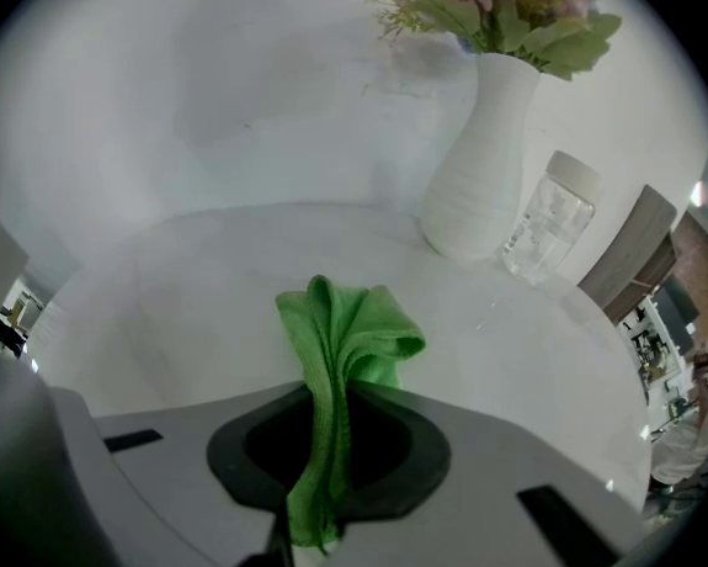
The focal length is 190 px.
Question: Is the spot at x=389, y=142 more remote from the camera than the tabletop located at x=179, y=300? (Y/N)
Answer: Y

Question: Calculate the distance from the white vase located at x=480, y=167 to the green cloth located at x=345, y=333. Answer in a sentence.
Answer: It's about 0.181 m.

Question: Measure how far the tabletop located at x=179, y=300 and the spot at x=389, y=142 are from each other. Answer in a sentence.
Answer: The distance is about 0.321 m.

Question: How far back from the lens is the green cloth located at x=345, y=333? Tell me briefly.
Answer: Estimated at 0.107 m.

Question: Say which is nearer to the lens: the white vase located at x=480, y=167 or the spot at x=223, y=160. Answer in a sentence.
Answer: The white vase located at x=480, y=167 is closer to the camera.

Question: Please compute the straight-line distance between the spot at x=179, y=310 and the spot at x=486, y=372. Tell me briefly.
Answer: Close to 0.278 m.

Question: distance camera the spot at x=486, y=372
Tell me briefly.
Answer: Depth: 0.122 m.

